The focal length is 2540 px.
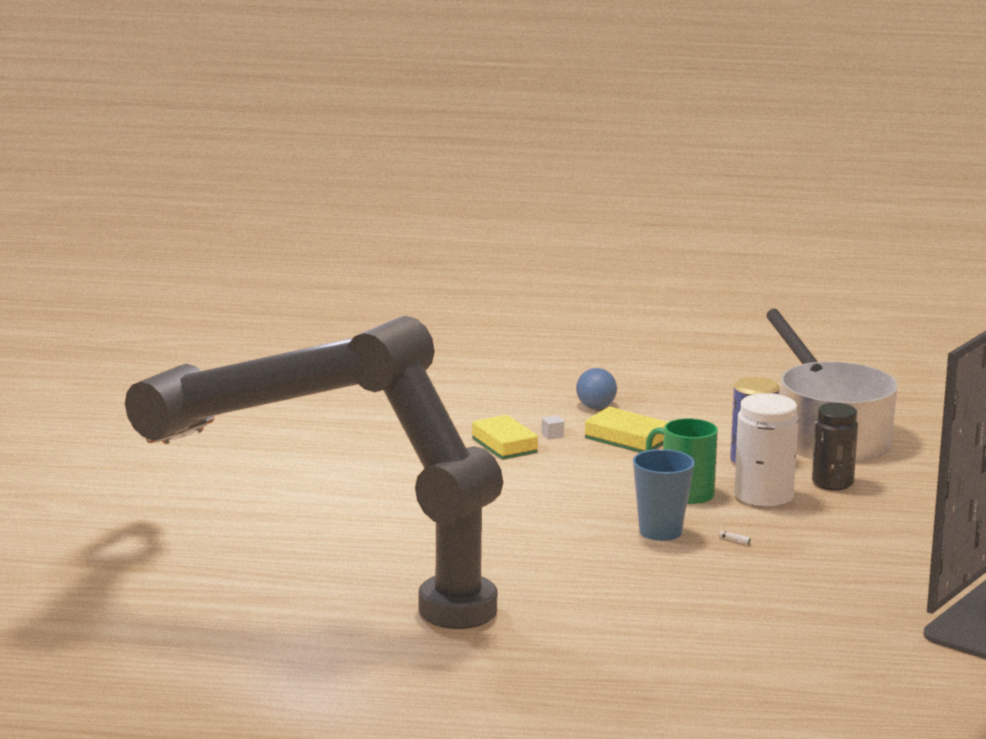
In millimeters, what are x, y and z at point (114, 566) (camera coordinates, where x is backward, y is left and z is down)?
(-3319, 495, 258)

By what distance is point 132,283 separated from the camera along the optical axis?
14.416 feet

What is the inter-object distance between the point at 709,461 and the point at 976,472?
62.1 cm

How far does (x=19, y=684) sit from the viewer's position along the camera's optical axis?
3008 millimetres

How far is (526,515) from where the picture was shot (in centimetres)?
349.3

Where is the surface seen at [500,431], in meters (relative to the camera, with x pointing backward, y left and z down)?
(-3.703, -0.011, 0.091)

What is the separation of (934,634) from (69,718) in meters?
1.062

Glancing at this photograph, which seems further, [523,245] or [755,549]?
[523,245]

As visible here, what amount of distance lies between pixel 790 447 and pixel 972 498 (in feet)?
1.821

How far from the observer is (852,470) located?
358.4 centimetres

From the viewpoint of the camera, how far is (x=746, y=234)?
15.460 ft

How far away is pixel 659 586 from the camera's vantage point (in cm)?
328.5

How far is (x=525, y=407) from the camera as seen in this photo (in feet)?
12.702

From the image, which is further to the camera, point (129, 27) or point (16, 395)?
point (129, 27)

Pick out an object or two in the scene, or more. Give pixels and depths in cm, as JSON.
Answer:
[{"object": "jar", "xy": [766, 451], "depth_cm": 349.1}, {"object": "sponge", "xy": [504, 437], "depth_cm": 368.3}]

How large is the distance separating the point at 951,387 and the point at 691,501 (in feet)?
2.439

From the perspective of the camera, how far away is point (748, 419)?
11.466 feet
